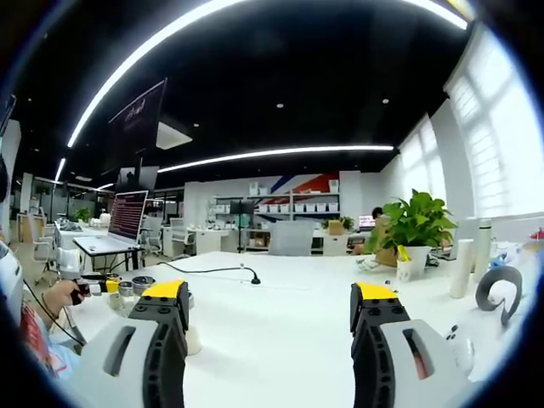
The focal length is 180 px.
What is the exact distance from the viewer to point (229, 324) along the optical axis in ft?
1.110

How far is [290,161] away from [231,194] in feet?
7.300

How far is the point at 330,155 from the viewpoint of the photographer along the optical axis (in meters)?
4.578

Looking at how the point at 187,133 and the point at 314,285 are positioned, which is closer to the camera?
the point at 314,285

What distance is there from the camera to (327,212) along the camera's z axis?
5.130 m

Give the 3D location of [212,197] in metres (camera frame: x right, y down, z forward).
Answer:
(-1.986, -0.196, 5.899)

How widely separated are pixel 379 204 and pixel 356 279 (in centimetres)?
513.0

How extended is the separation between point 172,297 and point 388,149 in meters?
4.309

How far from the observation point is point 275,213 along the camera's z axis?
18.260 ft

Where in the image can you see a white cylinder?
(463, 267)

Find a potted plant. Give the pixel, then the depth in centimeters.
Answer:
(417, 229), 50.2 centimeters

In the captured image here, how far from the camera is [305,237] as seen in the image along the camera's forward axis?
1.584 meters

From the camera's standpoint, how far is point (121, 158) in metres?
0.612

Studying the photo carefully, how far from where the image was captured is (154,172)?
179.1cm

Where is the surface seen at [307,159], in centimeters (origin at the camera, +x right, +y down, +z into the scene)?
(102.8, -124.3, 486.5)

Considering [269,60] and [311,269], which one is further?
[269,60]

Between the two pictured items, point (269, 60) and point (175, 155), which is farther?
point (175, 155)

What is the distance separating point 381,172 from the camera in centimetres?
491.1

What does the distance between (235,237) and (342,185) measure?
11.518 feet
